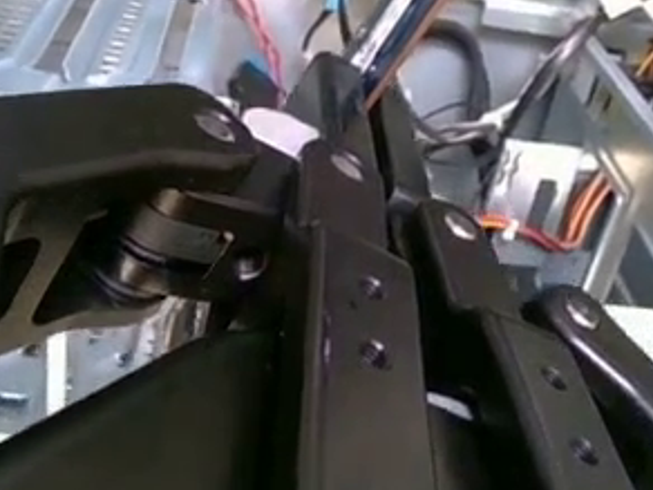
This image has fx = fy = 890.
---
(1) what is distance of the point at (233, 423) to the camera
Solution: roughly 3.1 in
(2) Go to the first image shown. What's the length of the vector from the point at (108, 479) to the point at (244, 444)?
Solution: roughly 0.5 in
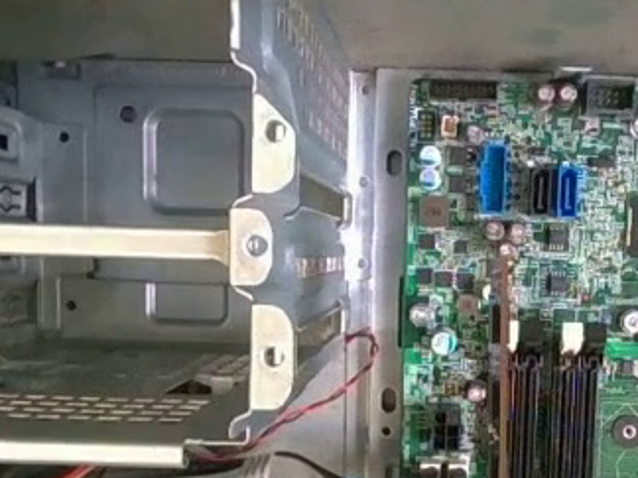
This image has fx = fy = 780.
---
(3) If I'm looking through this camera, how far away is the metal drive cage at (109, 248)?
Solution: roughly 5.4 in
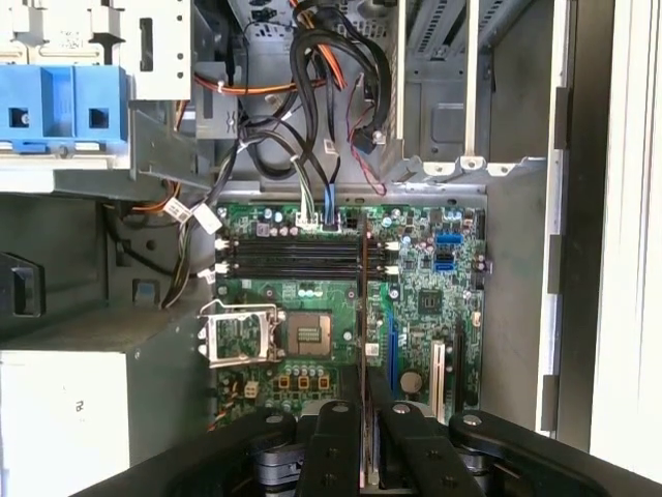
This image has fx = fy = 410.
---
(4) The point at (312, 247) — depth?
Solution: roughly 14.3 in
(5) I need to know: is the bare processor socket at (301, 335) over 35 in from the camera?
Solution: no
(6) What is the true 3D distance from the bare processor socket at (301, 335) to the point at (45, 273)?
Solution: roughly 8.3 in
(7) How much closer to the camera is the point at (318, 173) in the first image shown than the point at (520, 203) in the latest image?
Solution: 7.1 in
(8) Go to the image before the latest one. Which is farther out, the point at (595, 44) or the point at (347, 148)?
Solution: the point at (347, 148)
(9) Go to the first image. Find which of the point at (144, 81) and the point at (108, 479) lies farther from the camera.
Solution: the point at (144, 81)
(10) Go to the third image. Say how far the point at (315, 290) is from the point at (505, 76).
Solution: roughly 9.3 in
